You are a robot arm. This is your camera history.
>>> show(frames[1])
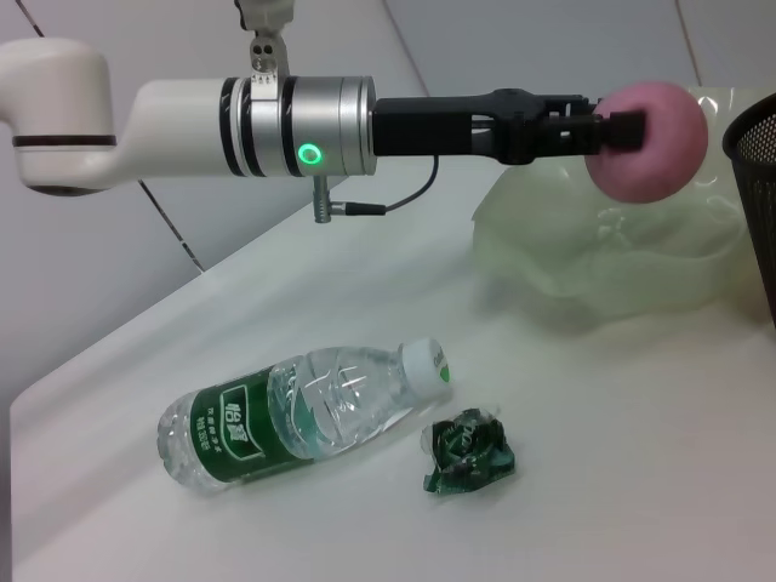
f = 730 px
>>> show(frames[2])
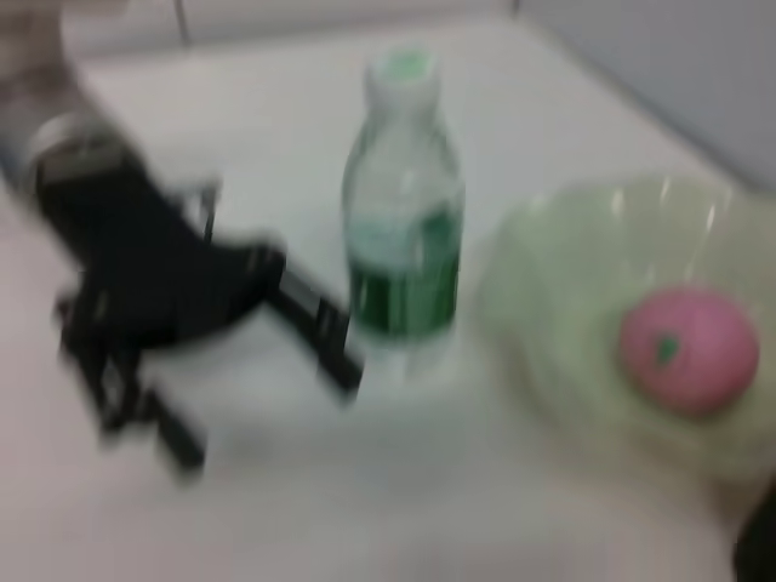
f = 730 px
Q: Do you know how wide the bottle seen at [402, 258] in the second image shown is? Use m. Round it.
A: 0.06
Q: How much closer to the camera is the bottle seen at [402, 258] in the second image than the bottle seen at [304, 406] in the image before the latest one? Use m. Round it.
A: 0.07
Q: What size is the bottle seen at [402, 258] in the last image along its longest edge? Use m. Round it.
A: 0.14
